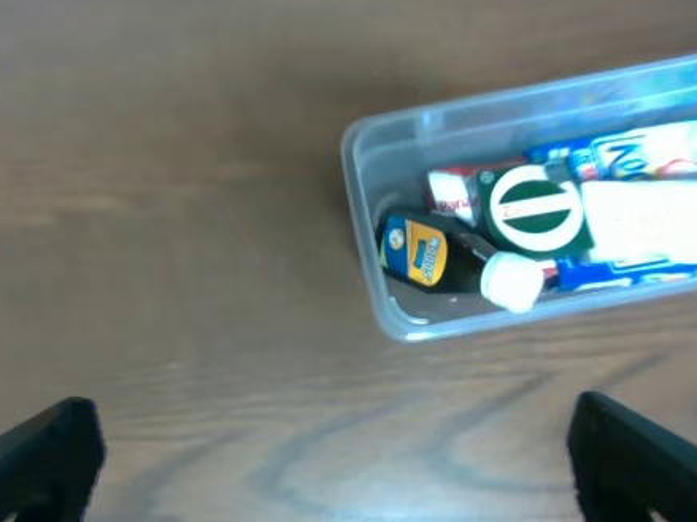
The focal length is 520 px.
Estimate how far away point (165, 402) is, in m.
0.37
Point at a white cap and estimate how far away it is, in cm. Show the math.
Location: (512, 275)
Endpoints: (484, 267), (539, 295)
Apparent size = √((539 - 484)² + (295 - 267)²) = 62 px
True size ≈ 3.2 cm
Depth = focal length · true size / apparent size = 520 · 3.2 / 62 = 26.8 cm
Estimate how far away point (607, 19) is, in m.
0.43
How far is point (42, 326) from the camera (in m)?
0.39
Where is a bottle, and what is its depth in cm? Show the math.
Location: (437, 256)
Endpoints: (445, 293), (473, 231)
Apparent size = √((473 - 445)² + (293 - 231)²) = 68 px
True size ≈ 4.1 cm
Depth = focal length · true size / apparent size = 520 · 4.1 / 68 = 31.4 cm
